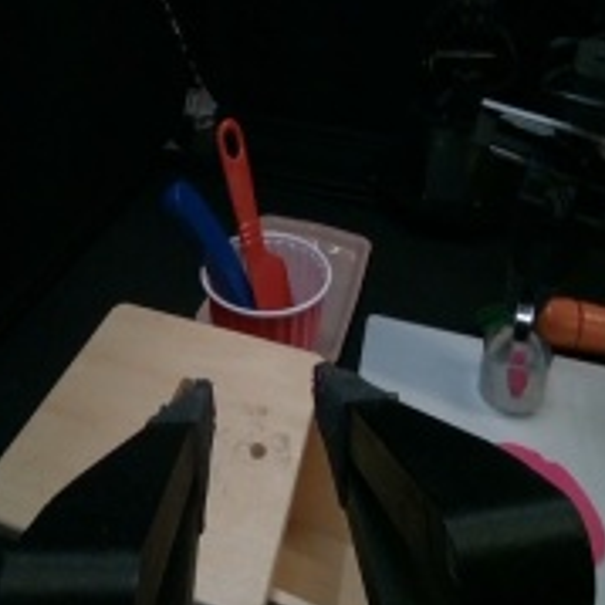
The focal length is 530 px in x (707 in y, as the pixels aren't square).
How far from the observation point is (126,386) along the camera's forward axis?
0.286 metres

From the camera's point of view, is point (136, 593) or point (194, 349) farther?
point (194, 349)

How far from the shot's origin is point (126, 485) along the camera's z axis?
8.7 centimetres

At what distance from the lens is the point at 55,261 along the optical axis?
0.560 metres

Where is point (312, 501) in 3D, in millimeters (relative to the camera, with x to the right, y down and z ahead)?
(6, 98, 345)

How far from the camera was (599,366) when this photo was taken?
53.1cm

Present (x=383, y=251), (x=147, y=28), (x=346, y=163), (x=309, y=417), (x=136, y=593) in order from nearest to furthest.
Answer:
(x=136, y=593) → (x=309, y=417) → (x=383, y=251) → (x=147, y=28) → (x=346, y=163)

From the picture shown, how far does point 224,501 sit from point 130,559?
6.99 inches

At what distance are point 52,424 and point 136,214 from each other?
444 mm

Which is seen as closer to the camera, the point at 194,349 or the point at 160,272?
the point at 194,349

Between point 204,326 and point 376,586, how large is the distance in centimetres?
23.5

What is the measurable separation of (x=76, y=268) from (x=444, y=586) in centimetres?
57.6

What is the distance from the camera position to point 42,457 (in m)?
0.248

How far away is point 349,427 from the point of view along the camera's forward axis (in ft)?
0.386

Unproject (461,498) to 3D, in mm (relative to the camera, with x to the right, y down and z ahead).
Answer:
(24, 22, 80)

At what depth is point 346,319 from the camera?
0.539m

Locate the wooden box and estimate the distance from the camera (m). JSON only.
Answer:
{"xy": [238, 498], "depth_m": 0.244}

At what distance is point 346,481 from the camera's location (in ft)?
0.412
